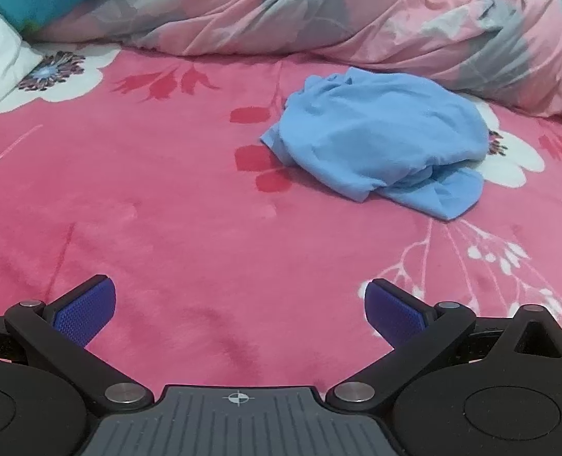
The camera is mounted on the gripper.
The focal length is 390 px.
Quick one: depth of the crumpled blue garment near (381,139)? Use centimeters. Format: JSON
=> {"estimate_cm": 32.8}
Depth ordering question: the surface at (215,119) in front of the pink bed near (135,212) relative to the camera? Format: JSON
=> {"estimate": false}
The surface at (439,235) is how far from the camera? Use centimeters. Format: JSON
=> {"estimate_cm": 30.7}
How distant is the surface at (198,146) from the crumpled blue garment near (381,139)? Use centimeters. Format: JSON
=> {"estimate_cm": 17.1}
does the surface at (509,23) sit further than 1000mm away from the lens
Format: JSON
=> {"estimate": false}
